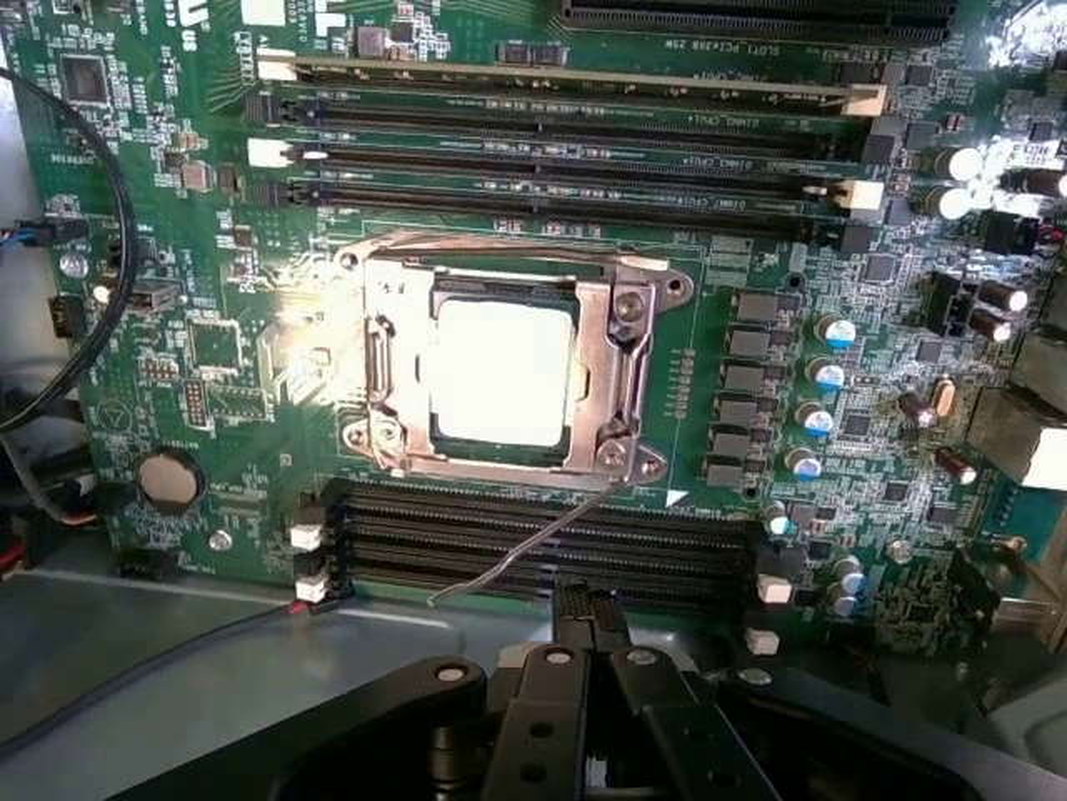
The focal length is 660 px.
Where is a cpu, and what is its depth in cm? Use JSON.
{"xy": [505, 371], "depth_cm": 19.0}
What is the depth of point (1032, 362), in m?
0.174
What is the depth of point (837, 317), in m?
0.176
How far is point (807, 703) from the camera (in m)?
0.092
